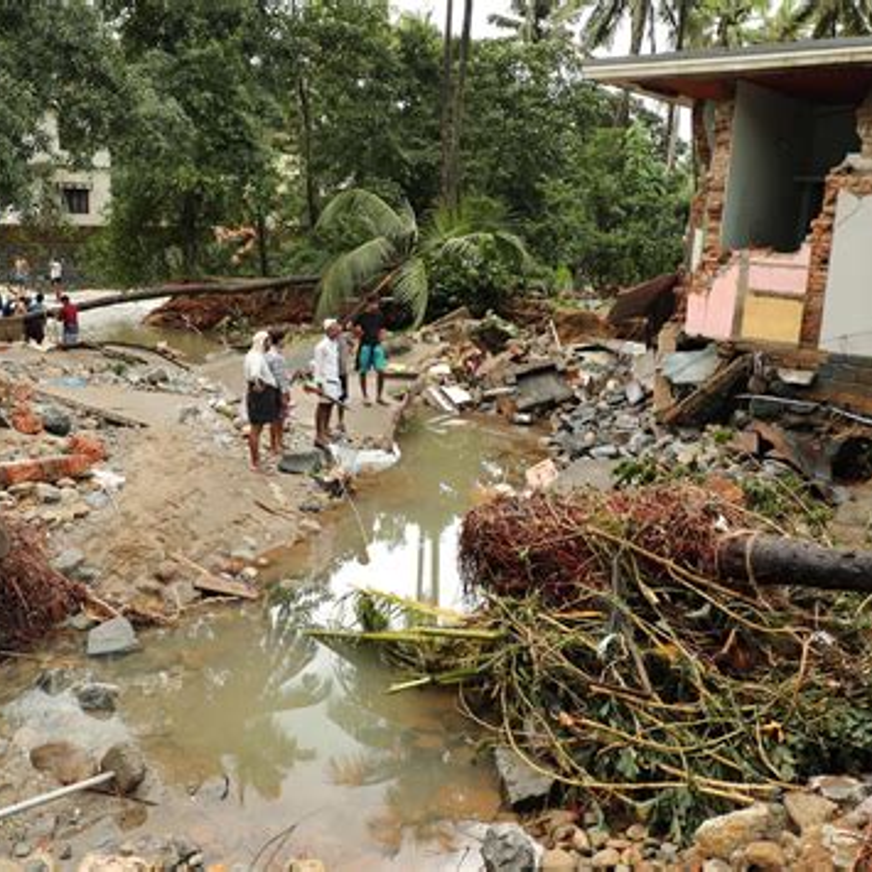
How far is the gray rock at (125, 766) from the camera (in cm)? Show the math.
Opposite edges: (122, 743), (122, 796)
Real span ≈ 28.7 cm
Span in pixels = 796 - 743 = 53 px
Focal length ≈ 940 px
Distance = focal length × real span / span in pixels = 940 × 28.7 / 53 = 509.0 cm
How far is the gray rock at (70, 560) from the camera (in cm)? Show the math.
Opposite edges: (52, 560), (84, 560)
Real span ≈ 25.5 cm
Span in pixels = 84 - 52 = 32 px
Distance = focal length × real span / span in pixels = 940 × 25.5 / 32 = 749.1 cm
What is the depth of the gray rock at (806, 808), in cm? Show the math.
Opposite edges: (784, 808), (837, 808)
Real span ≈ 24.3 cm
Span in pixels = 837 - 784 = 53 px
Distance = focal length × real span / span in pixels = 940 × 24.3 / 53 = 431.0 cm
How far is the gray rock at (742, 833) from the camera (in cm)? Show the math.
Opposite edges: (692, 845), (784, 817)
Real span ≈ 43.0 cm
Span in pixels = √((784 - 692)² + (845 - 817)²) = 96 px
Distance = focal length × real span / span in pixels = 940 × 43.0 / 96 = 421.0 cm
